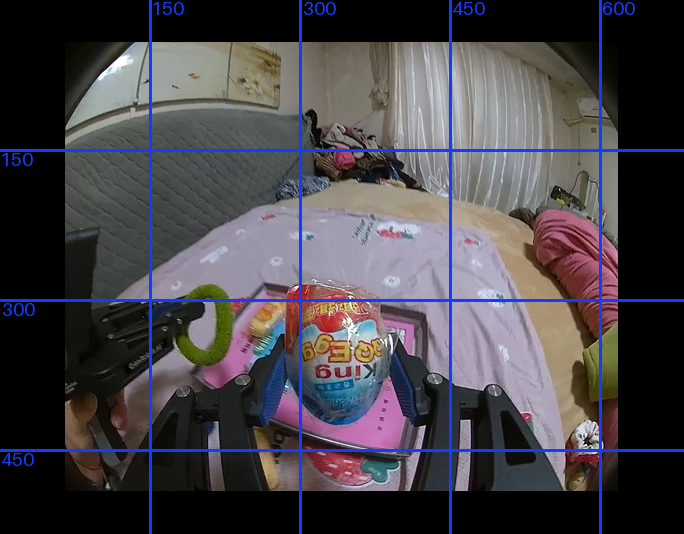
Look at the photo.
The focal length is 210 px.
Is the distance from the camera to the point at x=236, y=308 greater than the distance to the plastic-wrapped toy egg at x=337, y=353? yes
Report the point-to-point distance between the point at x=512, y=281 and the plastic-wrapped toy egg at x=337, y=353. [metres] The distance separating the point at x=512, y=281 and the plastic-wrapped toy egg at x=337, y=353 is roughly 0.583m.
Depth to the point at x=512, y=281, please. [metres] Measured from the camera, the point at x=512, y=281 is 0.431m away.
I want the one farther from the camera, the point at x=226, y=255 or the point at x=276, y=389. Comparing the point at x=276, y=389 and the point at x=226, y=255, the more distant object is the point at x=226, y=255.
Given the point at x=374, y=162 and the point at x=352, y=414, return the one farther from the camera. Of the point at x=374, y=162 and the point at x=352, y=414, the one sitting further away is the point at x=374, y=162.
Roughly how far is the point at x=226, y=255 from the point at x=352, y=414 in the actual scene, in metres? A string stretched from the point at x=226, y=255 to the point at x=352, y=414 would measure 0.568m.
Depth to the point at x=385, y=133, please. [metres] The point at x=385, y=133 is at a depth of 1.948m.
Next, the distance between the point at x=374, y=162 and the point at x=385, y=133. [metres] The real-world distance between the point at x=374, y=162 and the point at x=385, y=133 is approximately 0.846m.
